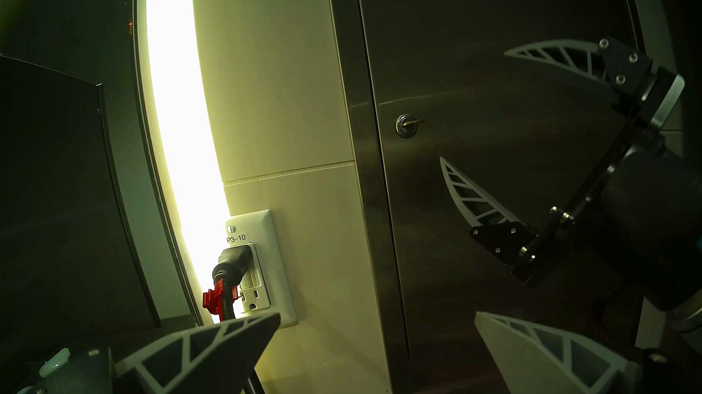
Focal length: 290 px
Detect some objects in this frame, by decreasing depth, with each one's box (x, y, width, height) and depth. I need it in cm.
- white wall power outlet: [225, 210, 73, 118]; 27.8 cm
- metal door lock: [396, 114, 28, 25]; 27.6 cm
- red plastic clip: [203, 279, 36, 42]; 20.0 cm

